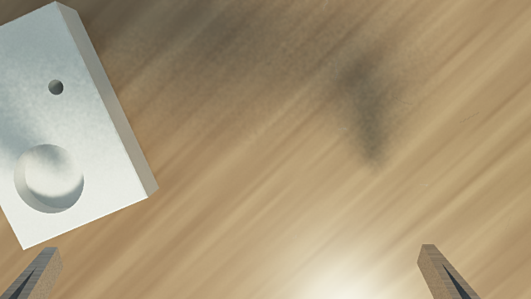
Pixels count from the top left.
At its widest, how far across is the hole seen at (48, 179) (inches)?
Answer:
1
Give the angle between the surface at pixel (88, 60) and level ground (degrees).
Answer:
90
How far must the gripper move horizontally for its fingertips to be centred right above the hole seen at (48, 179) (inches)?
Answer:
3
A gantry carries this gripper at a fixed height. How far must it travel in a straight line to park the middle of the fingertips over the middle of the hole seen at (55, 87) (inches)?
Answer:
3
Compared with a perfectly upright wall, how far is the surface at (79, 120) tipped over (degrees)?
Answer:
90
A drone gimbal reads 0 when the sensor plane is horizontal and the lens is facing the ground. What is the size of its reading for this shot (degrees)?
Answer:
7
